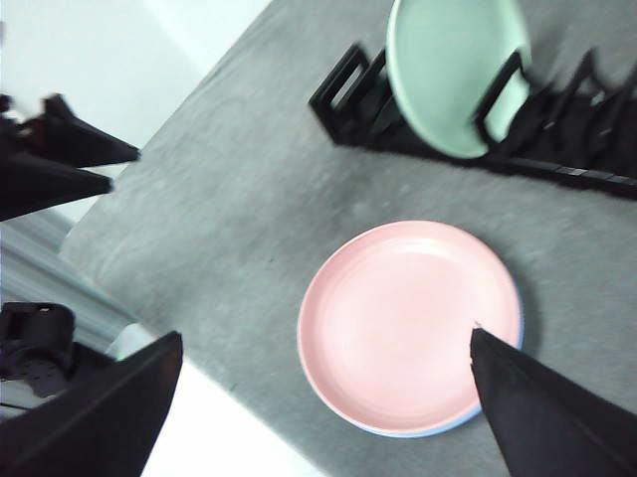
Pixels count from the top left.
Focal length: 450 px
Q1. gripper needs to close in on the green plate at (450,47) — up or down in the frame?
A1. up

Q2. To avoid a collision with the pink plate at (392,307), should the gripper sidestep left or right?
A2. left

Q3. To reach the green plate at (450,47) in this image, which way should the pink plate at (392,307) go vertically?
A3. up

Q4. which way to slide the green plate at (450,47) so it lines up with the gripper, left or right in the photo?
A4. left

